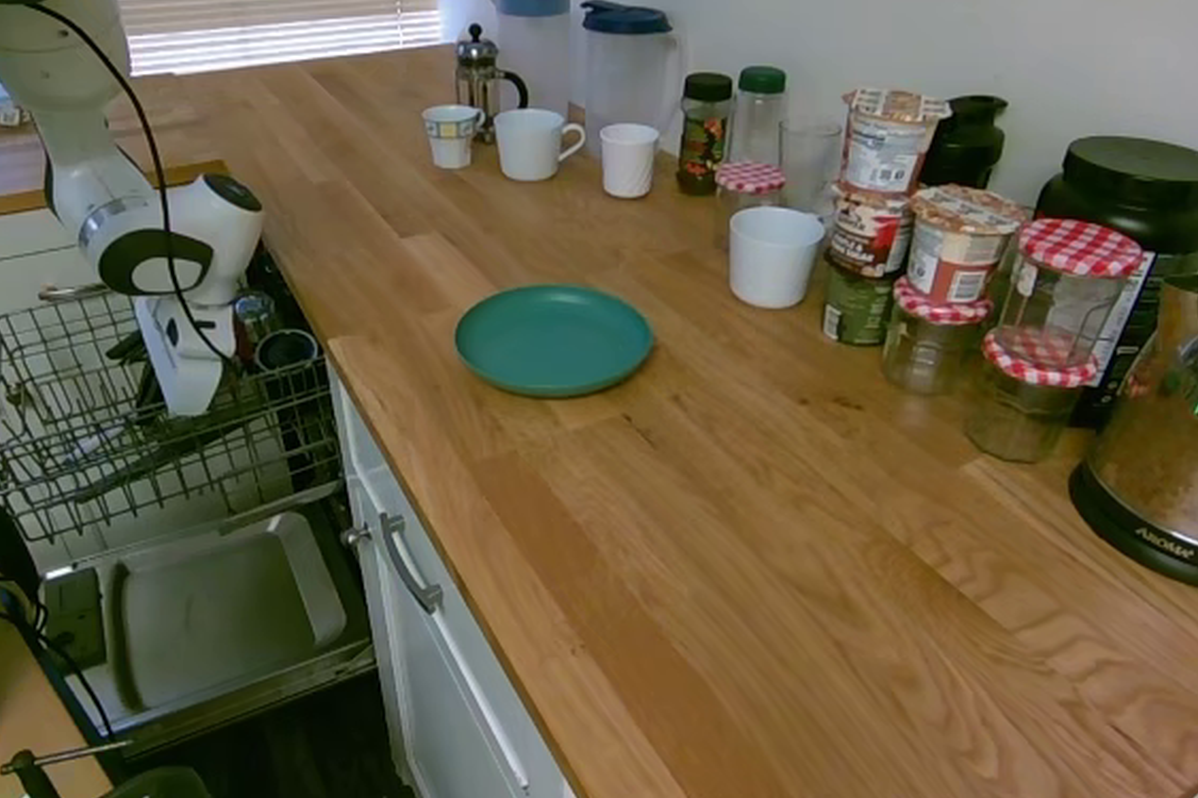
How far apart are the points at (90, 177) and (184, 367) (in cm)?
21.7
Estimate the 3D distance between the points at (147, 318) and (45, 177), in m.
0.215
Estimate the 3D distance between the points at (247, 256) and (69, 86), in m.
0.294
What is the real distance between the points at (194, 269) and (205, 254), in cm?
1.9
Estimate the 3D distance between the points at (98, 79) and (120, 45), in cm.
3.2
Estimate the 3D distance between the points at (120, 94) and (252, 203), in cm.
22.1
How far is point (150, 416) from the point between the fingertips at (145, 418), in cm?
1.8
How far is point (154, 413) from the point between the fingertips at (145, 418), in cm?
2.3
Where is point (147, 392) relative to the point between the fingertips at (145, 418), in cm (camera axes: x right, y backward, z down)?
1.9, 3.3, -3.4
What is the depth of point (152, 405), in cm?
102.0
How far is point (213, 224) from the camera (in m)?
0.868
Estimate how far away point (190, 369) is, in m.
0.917
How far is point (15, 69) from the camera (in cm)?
63.7
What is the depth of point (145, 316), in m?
1.021
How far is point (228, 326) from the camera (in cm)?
95.0
